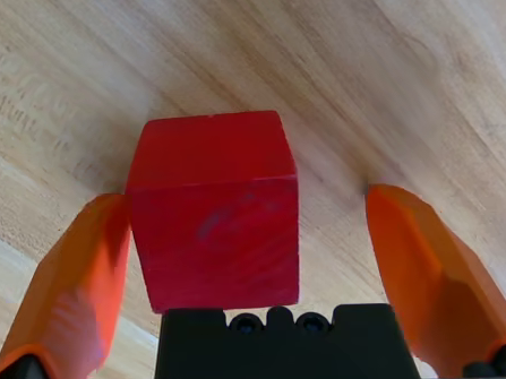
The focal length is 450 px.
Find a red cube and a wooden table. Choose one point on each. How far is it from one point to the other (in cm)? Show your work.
Red cube: at (214, 212), depth ≈ 10.4 cm
Wooden table: at (427, 7), depth ≈ 12.0 cm
Gap in the image plane ≈ 7.9 cm
Depth gap = 12.0 - 10.4 = 1.6 cm
Total distance = sqrt(gap in the image plane^2 + depth gap^2) = sqrt(7.9^2 + 1.6^2) = 8.1 cm
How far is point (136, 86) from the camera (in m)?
0.130
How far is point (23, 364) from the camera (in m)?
0.080
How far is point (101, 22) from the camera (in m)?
0.121
